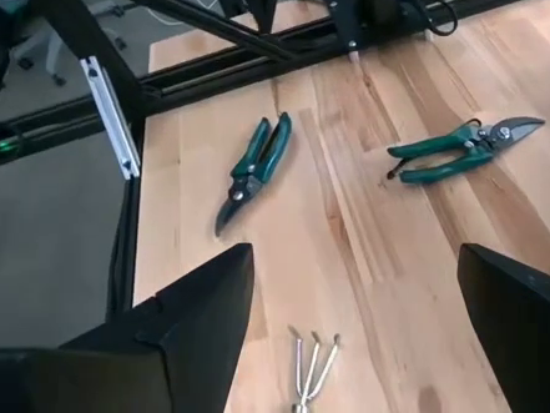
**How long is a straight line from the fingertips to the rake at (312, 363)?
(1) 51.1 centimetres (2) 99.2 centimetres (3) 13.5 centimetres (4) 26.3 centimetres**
4

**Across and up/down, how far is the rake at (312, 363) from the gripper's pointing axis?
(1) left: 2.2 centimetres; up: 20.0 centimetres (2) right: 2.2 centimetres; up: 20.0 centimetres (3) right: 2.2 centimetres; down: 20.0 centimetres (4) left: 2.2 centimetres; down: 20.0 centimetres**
4

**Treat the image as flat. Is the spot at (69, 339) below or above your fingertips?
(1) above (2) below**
2

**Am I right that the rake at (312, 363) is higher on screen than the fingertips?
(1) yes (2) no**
2

